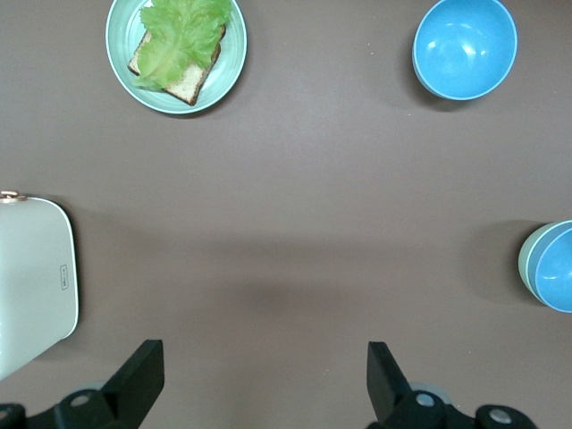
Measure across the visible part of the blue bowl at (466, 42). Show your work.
True span: about 13.0 cm
Opposite edges: (413, 50), (516, 50)
Apparent span = 516 - 413 = 103 px
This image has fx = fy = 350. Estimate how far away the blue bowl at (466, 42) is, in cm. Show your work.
Distance = focal length * true span / apparent span = 350 * 13.0 / 103 = 44.2 cm
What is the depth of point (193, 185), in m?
0.538
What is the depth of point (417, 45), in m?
0.476
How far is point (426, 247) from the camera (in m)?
0.541
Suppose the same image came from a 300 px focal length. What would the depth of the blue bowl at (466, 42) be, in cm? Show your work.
Distance = focal length * true span / apparent span = 300 * 13.0 / 103 = 37.9 cm
